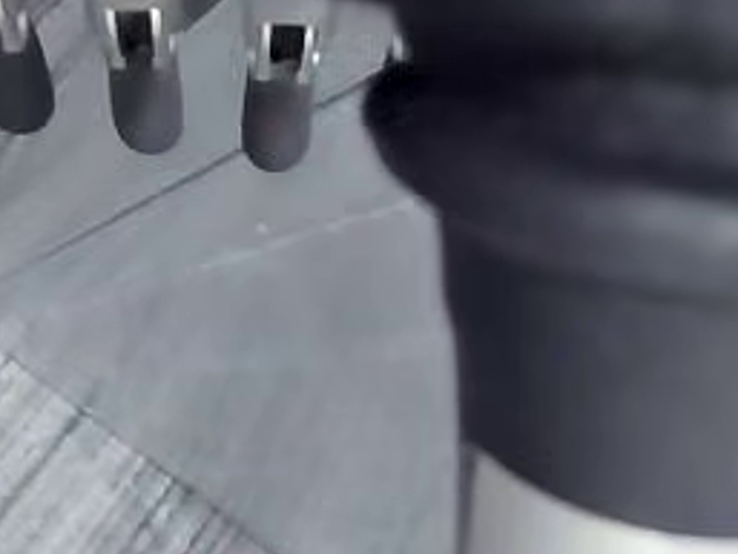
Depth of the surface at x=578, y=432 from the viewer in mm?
66 mm
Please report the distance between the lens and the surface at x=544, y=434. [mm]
68 mm
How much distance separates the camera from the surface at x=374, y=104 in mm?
66 mm
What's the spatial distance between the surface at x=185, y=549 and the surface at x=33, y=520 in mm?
122 mm
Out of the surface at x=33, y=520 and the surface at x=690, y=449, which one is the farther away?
the surface at x=33, y=520
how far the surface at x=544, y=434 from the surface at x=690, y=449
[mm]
10 mm
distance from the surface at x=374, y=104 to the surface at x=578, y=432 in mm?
28 mm
